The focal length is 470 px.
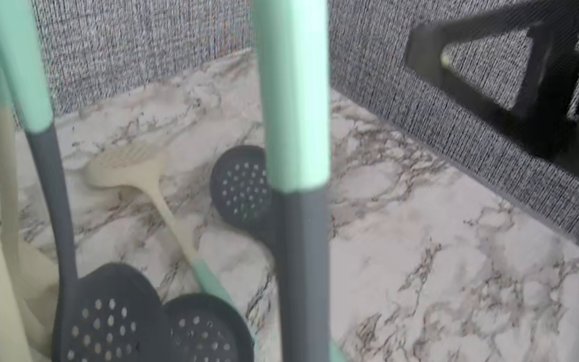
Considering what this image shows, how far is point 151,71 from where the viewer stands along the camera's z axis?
756mm

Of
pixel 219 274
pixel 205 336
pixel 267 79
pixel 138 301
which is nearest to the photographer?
pixel 267 79

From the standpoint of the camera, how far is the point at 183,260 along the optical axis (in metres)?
0.52

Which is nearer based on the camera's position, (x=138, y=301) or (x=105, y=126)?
(x=138, y=301)

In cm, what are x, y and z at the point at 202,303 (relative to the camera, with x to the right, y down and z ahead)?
(-7.7, 10.1, 42.7)

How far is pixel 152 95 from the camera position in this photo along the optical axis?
71.3 centimetres

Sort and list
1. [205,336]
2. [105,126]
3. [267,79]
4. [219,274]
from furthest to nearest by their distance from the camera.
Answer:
1. [105,126]
2. [219,274]
3. [205,336]
4. [267,79]

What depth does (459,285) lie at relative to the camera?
1.819 feet

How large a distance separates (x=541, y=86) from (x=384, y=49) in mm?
635

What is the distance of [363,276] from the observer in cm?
54.2

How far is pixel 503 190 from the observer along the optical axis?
76.7 centimetres

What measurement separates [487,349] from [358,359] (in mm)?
145

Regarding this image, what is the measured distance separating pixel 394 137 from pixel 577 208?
0.940 feet

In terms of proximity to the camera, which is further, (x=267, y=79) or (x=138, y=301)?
(x=138, y=301)

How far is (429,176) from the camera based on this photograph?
2.241 feet

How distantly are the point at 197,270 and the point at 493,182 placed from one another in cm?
52.1

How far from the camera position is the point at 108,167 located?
0.55 metres

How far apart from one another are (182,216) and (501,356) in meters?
0.38

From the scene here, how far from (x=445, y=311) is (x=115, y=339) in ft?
1.21

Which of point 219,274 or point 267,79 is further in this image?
point 219,274

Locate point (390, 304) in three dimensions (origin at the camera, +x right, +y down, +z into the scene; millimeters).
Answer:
(111, 125, 520)

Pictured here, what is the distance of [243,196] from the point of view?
22.23 inches

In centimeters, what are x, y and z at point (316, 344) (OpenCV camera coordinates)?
(0.4, 2.4, 7.6)
